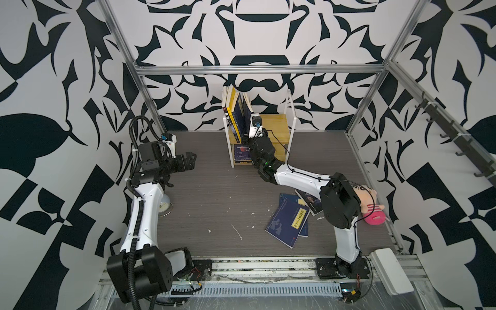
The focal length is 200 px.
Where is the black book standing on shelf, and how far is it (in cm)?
(226, 113), 77.4 cm
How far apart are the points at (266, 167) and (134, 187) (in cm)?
41.2
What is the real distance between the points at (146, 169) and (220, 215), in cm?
42.5
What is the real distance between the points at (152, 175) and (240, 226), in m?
0.477
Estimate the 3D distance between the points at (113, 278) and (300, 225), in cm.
66.4
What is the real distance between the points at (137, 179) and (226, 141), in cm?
42.7
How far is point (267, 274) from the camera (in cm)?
74.7
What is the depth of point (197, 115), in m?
1.186
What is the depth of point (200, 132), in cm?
125.6
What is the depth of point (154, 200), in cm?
50.1
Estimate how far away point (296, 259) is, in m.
0.788
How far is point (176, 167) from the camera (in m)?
0.705
